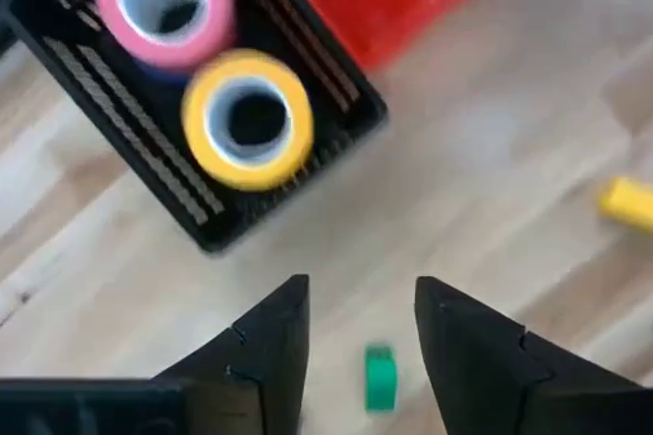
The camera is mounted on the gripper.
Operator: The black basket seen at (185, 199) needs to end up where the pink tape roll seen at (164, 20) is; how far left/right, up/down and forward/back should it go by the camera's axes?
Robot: 19 mm left; 102 mm up; 20 mm forward
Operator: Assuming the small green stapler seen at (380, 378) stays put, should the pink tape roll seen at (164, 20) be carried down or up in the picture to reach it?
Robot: down
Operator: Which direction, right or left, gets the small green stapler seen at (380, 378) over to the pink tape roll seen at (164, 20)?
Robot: left
